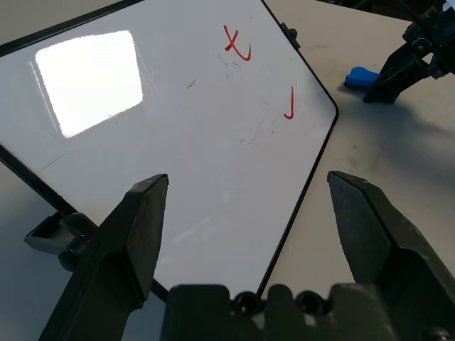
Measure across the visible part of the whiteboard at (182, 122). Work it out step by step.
Physical span ≈ 20.7 cm
Endpoints: (61, 32), (297, 208)
Span in pixels = √((297 - 61)² + (208 - 32)²) = 294 px
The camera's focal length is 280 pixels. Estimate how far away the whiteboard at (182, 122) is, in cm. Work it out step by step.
Distance = focal length · physical span / span in pixels = 280 · 20.7 / 294 = 19.7 cm
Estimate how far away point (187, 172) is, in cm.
18.4
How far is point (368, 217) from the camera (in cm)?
8.6
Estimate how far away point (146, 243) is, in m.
0.091
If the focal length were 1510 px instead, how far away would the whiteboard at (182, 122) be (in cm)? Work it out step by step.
Distance = focal length · physical span / span in pixels = 1510 · 20.7 / 294 = 106.3 cm
